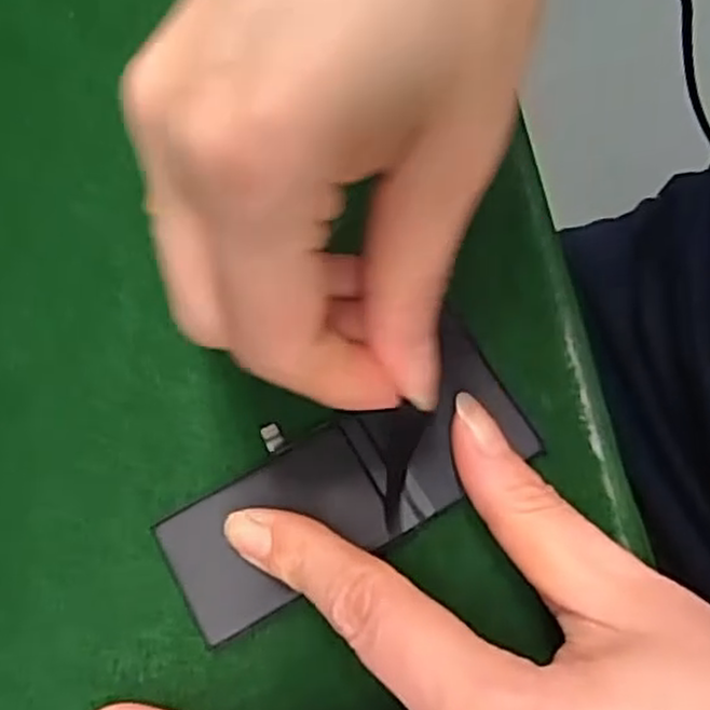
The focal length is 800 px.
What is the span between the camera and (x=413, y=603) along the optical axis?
16.7cm

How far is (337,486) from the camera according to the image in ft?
0.652

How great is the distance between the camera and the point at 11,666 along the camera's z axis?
19.0cm

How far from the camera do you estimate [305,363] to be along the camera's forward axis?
6.11 inches

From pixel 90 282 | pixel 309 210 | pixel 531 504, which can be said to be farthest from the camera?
pixel 90 282

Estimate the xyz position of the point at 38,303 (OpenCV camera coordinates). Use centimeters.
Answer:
(-9.0, -1.5, 22.6)

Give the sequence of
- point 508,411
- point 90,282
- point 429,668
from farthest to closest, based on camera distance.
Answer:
point 90,282
point 508,411
point 429,668

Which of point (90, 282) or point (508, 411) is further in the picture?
point (90, 282)

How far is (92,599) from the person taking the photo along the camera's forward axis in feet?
0.640

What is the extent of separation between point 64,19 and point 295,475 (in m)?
0.177

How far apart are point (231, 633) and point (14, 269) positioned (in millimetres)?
122

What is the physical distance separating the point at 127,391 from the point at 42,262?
1.94 inches

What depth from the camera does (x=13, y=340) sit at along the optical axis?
22.2cm

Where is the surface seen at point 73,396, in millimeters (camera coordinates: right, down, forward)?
(-76, 11, 216)

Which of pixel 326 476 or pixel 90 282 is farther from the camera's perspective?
pixel 90 282

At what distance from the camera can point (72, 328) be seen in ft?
0.734

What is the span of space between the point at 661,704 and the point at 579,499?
0.063 m

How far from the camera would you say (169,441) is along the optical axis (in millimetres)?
209

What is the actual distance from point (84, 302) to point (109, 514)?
0.062 meters

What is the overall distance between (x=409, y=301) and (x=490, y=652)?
0.070 m

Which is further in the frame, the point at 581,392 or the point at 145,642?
the point at 581,392

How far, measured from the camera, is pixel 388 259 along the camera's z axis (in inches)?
6.28

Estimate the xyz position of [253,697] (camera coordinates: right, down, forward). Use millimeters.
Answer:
(-23, 79, 185)
